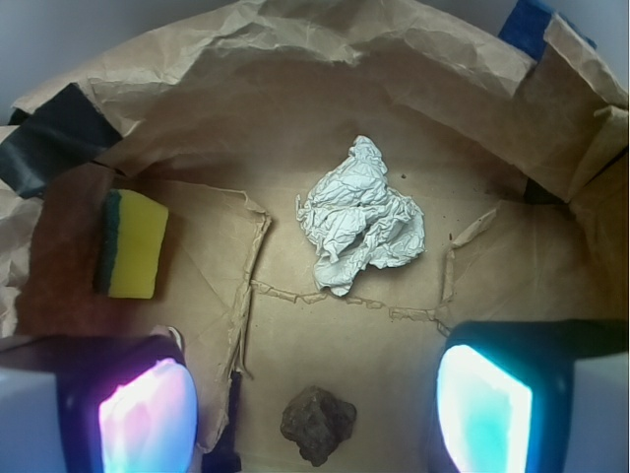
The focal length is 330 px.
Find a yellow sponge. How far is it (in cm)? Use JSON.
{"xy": [132, 244], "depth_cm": 16.2}
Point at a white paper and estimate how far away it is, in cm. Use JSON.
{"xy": [361, 218], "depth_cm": 14.6}
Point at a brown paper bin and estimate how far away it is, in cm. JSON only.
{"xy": [295, 58], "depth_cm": 11.4}
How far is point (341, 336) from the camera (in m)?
0.17
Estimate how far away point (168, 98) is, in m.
0.11
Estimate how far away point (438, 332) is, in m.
0.17
